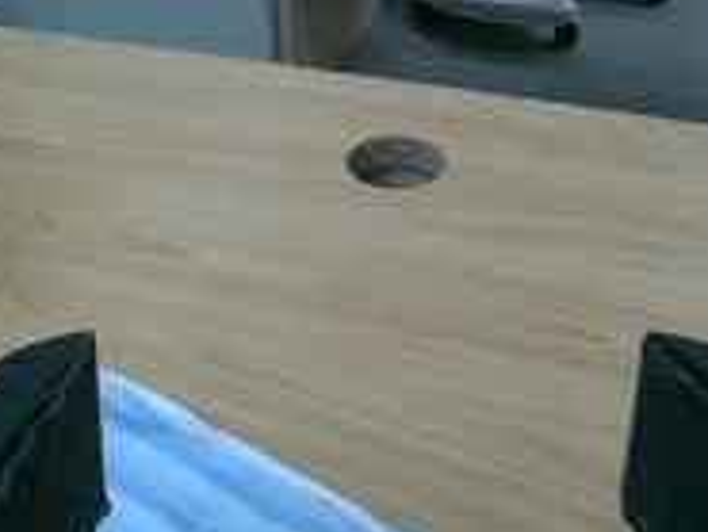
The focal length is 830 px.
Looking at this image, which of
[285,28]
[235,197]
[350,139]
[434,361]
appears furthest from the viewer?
[285,28]

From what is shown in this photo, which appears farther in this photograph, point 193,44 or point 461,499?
point 193,44

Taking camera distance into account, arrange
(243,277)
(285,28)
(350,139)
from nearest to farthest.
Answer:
(243,277), (350,139), (285,28)

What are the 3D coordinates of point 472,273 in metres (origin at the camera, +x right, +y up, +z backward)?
(0.048, -0.004, -0.350)

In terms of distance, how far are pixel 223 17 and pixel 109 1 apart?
9.33 inches

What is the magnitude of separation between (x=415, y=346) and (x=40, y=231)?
0.183 meters

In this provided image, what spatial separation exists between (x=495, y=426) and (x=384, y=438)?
38 millimetres

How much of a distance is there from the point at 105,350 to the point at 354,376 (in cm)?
9.6

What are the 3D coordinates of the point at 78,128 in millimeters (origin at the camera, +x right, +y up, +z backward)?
(-151, 75, -452)

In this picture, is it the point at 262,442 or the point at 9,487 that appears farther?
the point at 262,442

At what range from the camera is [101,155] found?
42.7 centimetres

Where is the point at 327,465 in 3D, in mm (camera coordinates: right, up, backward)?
(-9, -66, -270)

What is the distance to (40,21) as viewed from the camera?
5.402 feet

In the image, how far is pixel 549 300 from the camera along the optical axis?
335mm

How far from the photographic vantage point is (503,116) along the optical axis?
455mm

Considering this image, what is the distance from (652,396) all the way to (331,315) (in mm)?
239

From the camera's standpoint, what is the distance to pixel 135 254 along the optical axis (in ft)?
1.183

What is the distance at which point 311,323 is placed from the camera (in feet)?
1.064

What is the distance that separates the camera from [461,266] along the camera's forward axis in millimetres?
353

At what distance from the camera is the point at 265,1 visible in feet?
4.889

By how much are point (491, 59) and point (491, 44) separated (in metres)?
0.082

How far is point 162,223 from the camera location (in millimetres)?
380
